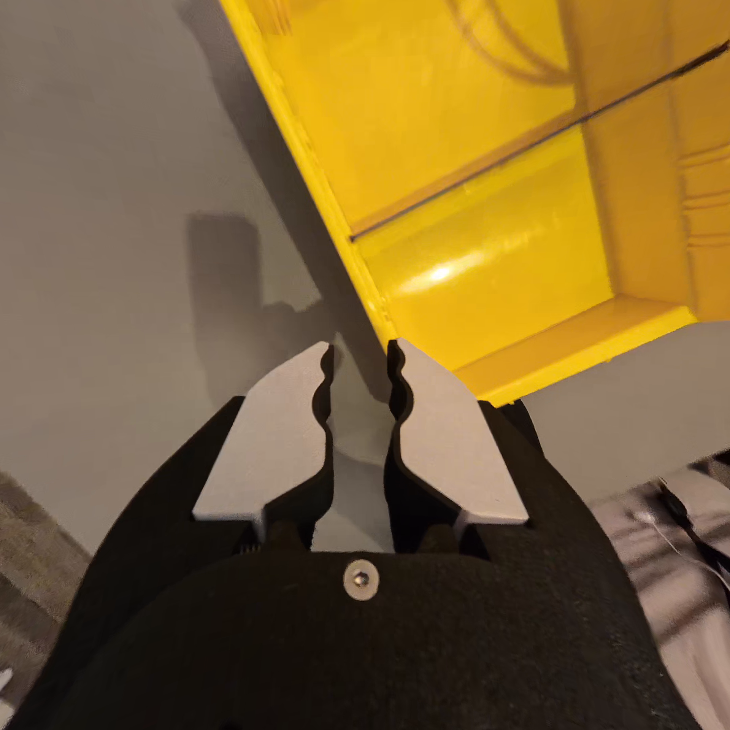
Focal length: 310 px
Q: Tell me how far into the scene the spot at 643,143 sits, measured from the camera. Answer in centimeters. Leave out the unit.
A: 19.2
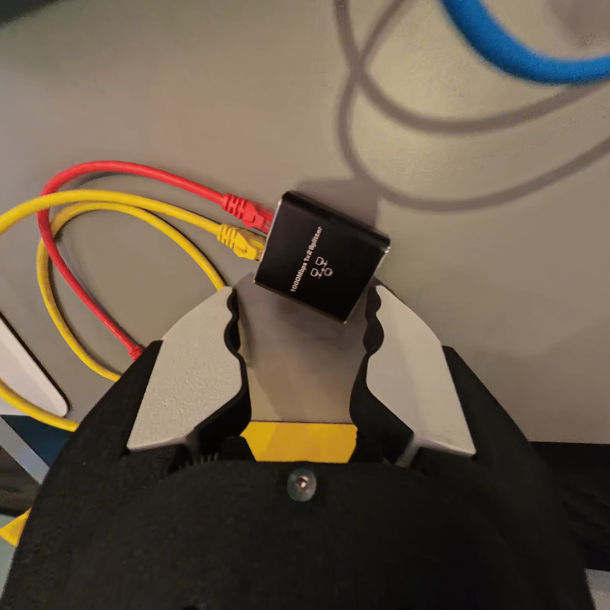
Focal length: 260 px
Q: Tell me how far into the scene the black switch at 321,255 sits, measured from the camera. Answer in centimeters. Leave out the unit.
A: 12.7
